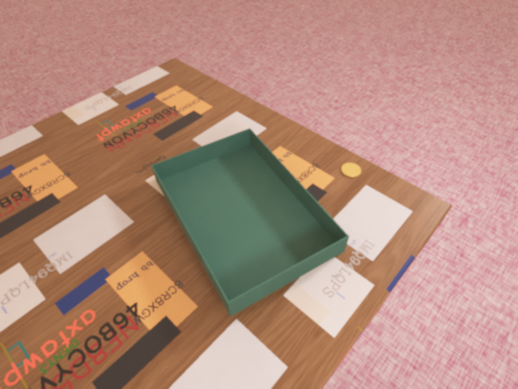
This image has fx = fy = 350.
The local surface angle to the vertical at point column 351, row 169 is 90 deg.
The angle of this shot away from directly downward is 41 deg.
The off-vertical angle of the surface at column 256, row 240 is 90 deg.
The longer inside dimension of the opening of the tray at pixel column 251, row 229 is 7.6 inches.
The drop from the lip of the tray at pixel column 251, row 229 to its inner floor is 1.0 inches.
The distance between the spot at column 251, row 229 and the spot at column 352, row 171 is 6.0 inches.
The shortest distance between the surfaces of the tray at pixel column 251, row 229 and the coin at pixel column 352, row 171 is 2.8 inches.
